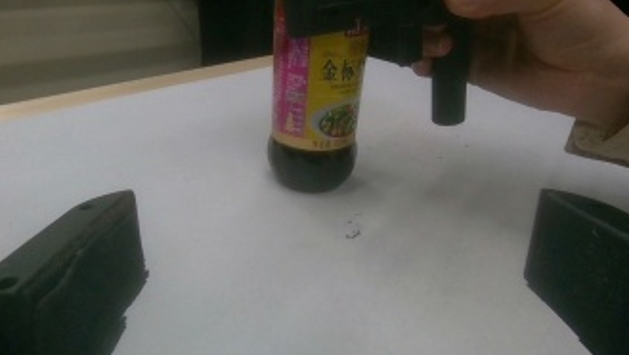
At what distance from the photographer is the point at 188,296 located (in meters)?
0.203

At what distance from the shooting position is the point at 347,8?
22.2cm

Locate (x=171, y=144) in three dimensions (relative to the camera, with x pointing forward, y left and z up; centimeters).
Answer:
(34.5, 12.1, 2.8)

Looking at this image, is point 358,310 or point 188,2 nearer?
point 358,310

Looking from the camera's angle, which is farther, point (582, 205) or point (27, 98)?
point (27, 98)

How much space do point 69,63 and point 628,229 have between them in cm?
168.5

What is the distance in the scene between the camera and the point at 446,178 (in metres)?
0.342

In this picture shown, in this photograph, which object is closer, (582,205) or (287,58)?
(582,205)

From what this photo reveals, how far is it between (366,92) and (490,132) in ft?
0.515

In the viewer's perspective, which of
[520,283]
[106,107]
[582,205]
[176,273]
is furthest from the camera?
[106,107]

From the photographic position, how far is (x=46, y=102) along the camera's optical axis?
447 mm

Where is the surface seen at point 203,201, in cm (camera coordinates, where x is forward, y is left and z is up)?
(27.7, 7.5, -1.6)

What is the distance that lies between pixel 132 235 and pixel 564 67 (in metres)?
0.269

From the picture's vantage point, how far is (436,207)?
304mm

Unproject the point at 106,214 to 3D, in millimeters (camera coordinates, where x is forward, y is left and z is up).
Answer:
(77, 40, -7)

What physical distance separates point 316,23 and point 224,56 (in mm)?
1512

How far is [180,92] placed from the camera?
1.499 feet

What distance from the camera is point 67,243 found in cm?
6.6

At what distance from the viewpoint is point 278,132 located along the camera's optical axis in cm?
28.5

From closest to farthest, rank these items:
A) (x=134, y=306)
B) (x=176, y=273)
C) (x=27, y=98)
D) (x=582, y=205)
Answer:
(x=582, y=205) < (x=134, y=306) < (x=176, y=273) < (x=27, y=98)

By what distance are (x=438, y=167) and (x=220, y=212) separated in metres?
0.193

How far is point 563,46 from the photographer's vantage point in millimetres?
244

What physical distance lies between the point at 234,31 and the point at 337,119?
141.0cm
